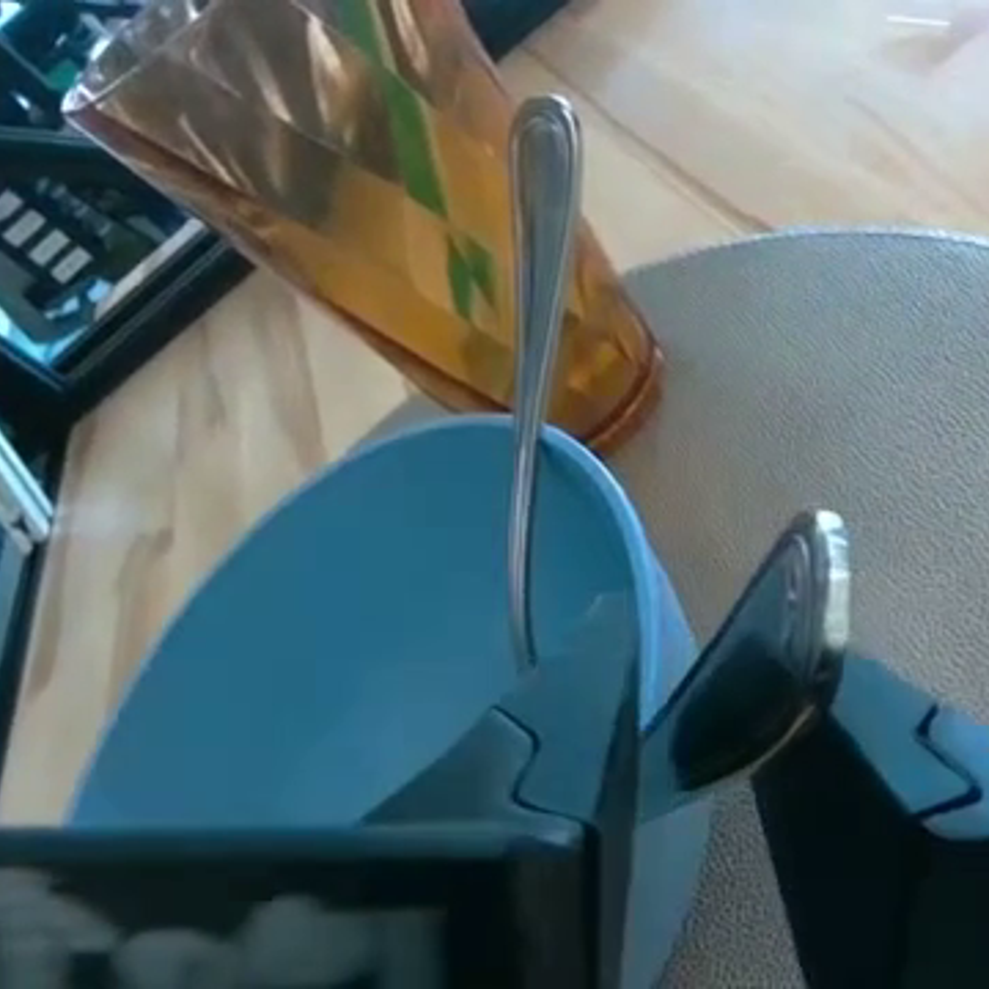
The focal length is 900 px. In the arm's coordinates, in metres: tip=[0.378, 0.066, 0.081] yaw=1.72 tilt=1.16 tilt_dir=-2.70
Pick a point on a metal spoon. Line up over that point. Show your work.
Metal spoon: at (534, 358)
Going straight down, the gripper lands at: (950, 854)
Offset right in the image ≈ -0.036 m
Offset up in the image ≈ 0.080 m
Image right, in the arm's axes = (cos(yaw), sin(yaw)) = (cos(1.72), sin(1.72)) = (-0.149, 0.989)
Image up, in the arm's axes = (-sin(yaw), cos(yaw)) = (-0.989, -0.149)
Move = offset right × image right + offset up × image up = -0.036 × (-0.149, 0.989) + 0.080 × (-0.989, -0.149) = (-0.074, -0.048) m
New position = tip + move = (0.378, 0.066) + (-0.074, -0.048) = (0.304, 0.018) m
Distance to move = √((-0.074)² + (-0.048)²) = 0.088 m
Already lined up (within 0.02 m)? 0.088 ≥ 0.02, so no
